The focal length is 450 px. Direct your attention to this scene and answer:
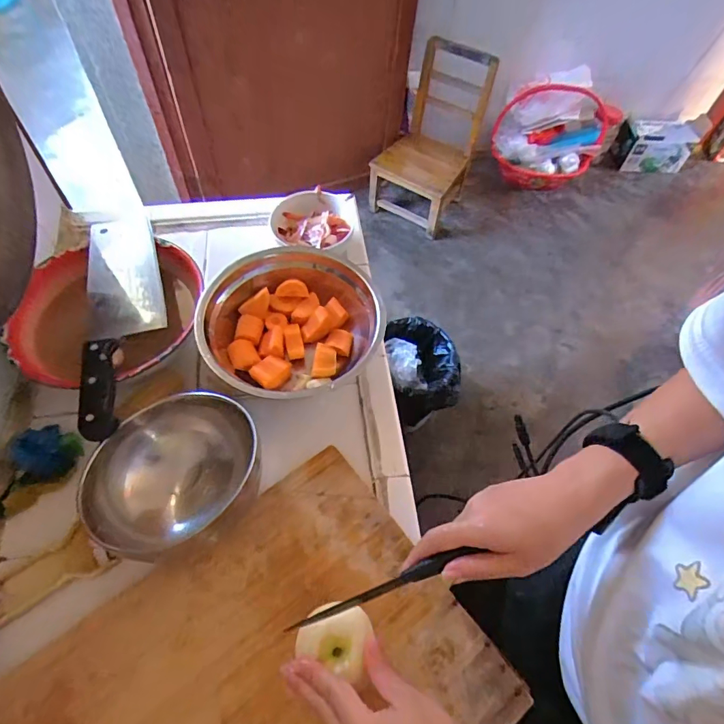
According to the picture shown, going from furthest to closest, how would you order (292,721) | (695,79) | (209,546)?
(695,79) → (209,546) → (292,721)

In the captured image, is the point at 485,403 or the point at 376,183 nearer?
the point at 485,403

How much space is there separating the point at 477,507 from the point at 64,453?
0.426m

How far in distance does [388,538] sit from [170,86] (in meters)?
1.419

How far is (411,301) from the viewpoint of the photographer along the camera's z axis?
158.2 cm

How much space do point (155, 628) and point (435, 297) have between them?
1373mm

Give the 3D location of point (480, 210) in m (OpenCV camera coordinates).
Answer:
(0.489, -0.627, 1.867)

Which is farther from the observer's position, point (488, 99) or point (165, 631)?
point (488, 99)

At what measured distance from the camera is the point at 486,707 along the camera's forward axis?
36.1cm

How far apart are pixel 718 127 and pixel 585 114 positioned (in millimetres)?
706

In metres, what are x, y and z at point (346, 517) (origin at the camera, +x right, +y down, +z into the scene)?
(-0.015, 0.152, 0.442)

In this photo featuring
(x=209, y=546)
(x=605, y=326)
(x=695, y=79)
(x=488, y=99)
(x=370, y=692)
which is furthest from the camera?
(x=695, y=79)

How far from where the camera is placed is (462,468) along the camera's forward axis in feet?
4.238

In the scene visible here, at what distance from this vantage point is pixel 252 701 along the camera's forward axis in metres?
0.364

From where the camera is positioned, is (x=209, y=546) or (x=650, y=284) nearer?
(x=209, y=546)

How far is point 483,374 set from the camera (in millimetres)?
1447

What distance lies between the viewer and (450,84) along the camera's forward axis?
61.30 inches

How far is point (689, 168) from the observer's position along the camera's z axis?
210.3cm

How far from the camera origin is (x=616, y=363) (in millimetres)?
1440

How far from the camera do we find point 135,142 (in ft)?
4.684

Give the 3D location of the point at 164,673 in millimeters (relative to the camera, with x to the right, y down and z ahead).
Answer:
(-163, 258, 374)

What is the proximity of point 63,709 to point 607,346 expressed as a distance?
153.3cm

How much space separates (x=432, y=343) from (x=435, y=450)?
324 millimetres
